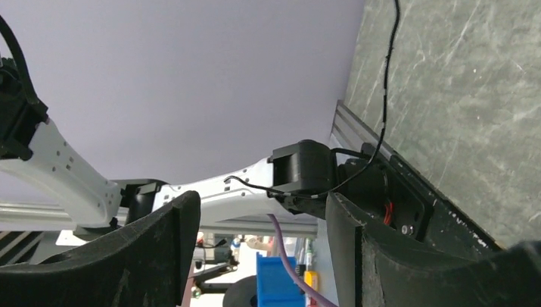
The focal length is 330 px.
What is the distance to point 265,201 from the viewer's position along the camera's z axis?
40.1 cm

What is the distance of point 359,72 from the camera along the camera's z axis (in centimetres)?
59.2

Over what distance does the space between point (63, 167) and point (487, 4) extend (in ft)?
1.514

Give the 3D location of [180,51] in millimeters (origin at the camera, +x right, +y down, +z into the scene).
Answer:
(-171, -192, 629)

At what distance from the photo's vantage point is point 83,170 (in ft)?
1.340

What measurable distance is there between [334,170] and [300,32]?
339mm

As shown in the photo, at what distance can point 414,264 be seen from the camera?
0.065 m

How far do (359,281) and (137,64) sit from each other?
643 mm

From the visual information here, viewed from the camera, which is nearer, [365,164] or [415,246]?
[415,246]

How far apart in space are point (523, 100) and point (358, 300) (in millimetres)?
236

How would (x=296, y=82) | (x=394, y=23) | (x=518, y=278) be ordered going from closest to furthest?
(x=518, y=278) → (x=394, y=23) → (x=296, y=82)

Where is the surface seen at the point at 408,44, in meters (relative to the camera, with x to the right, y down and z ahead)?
(0.178, -0.140, 0.420)

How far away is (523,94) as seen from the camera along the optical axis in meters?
0.241

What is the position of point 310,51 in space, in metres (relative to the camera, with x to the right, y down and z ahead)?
(0.078, -0.197, 0.642)

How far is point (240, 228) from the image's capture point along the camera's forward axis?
2.251 feet

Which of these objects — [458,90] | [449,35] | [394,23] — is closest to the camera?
[458,90]

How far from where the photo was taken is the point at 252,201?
1.340 ft

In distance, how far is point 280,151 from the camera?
0.407 metres

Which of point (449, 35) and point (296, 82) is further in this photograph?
point (296, 82)

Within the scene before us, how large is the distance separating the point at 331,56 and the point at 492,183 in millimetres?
444

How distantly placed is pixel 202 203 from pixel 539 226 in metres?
0.346

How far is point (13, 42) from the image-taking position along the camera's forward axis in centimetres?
26.9
